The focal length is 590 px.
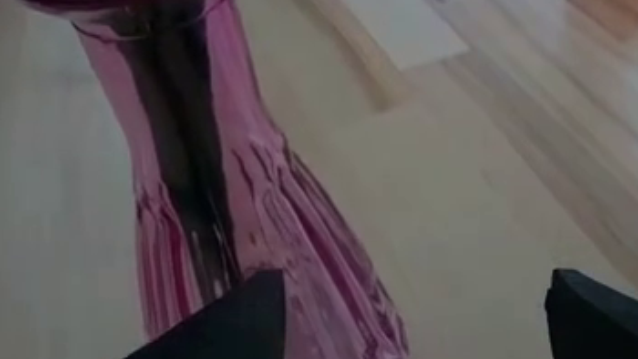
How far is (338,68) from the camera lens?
0.305 meters

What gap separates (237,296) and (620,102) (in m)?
0.229

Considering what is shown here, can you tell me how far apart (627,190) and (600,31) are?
0.116m

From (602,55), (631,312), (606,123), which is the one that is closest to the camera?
(631,312)

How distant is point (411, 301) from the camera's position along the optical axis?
0.200 metres

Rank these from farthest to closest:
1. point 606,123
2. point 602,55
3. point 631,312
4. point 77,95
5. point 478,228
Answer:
point 77,95 > point 602,55 > point 606,123 > point 478,228 > point 631,312

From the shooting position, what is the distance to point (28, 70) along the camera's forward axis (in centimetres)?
34.2

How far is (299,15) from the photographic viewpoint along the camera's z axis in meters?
0.349

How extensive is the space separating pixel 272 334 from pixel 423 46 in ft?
0.800

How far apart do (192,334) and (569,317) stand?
0.193 ft

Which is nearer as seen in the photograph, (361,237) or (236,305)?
(236,305)

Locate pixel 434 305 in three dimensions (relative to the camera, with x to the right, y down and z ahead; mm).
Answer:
(39, 43, 197)

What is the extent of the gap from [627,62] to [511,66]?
56 mm

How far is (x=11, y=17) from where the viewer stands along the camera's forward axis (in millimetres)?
393

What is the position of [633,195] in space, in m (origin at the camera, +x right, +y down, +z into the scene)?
(0.122, 0.006, 0.218)

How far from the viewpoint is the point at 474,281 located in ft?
0.661

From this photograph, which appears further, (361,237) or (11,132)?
(11,132)

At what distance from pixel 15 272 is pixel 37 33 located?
19.4 cm

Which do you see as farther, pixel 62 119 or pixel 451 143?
pixel 62 119

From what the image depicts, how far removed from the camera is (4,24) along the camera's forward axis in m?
0.386

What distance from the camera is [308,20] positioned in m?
0.342

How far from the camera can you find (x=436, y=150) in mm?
252

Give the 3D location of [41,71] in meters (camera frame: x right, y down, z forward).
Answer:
(-0.153, -0.059, 0.339)
